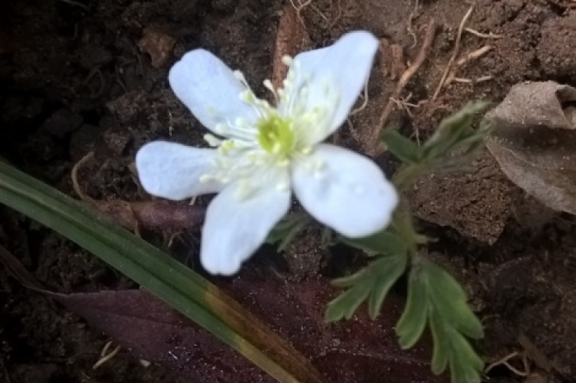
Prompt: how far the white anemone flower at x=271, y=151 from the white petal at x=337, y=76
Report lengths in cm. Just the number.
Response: 1.1

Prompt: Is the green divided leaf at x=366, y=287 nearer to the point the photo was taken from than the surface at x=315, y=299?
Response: yes

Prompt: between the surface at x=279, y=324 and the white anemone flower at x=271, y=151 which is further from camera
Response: surface at x=279, y=324

